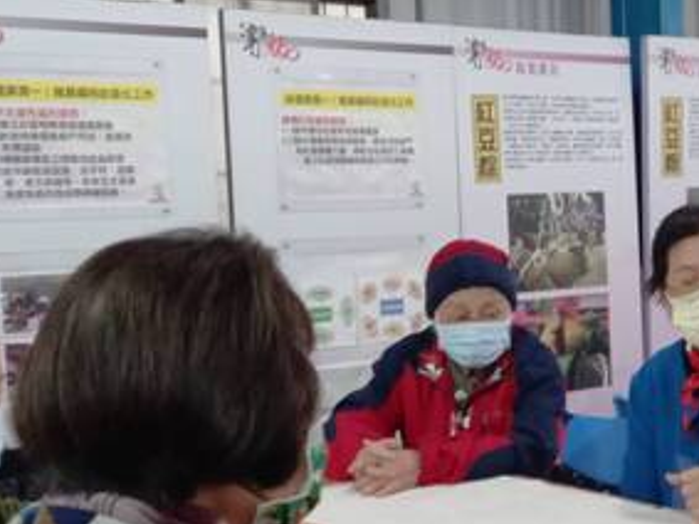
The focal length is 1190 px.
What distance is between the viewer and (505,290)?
3.05 metres

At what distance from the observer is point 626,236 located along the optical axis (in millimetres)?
4434

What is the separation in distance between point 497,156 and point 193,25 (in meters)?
1.20

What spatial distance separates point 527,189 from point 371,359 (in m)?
0.88

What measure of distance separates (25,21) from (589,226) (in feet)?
7.01

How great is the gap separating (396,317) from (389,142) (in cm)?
57

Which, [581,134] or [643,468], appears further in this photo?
[581,134]

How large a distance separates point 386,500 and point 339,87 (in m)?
1.71

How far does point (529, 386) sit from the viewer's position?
3009 millimetres

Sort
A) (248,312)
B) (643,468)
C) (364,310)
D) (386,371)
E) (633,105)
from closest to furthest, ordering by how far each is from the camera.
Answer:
(248,312)
(643,468)
(386,371)
(364,310)
(633,105)

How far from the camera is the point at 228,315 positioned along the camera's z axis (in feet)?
3.31

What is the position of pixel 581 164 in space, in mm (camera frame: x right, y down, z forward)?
(861, -362, 4349)

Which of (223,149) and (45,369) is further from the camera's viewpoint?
(223,149)

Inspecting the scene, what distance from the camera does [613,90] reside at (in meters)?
4.44

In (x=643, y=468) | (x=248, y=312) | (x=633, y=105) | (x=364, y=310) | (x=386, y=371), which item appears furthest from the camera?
(x=633, y=105)

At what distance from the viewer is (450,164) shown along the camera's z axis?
4.01 m

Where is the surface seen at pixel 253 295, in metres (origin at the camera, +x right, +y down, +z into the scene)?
(-0.08, 0.03, 1.02)

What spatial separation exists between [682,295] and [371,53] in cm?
170

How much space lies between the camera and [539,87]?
421 cm

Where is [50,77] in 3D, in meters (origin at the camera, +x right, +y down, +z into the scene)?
(-0.79, -0.49, 3.26)

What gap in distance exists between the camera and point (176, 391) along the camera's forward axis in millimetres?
986

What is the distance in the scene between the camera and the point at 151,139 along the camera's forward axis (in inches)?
134

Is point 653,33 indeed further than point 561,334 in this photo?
Yes
